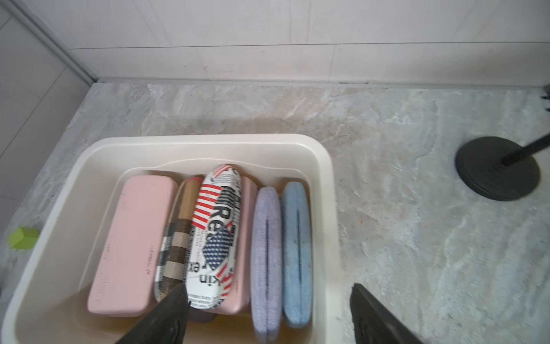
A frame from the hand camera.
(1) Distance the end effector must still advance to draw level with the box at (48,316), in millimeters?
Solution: 65 millimeters
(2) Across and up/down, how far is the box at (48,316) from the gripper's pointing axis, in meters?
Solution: 0.242 meters to the left; 0.130 meters down
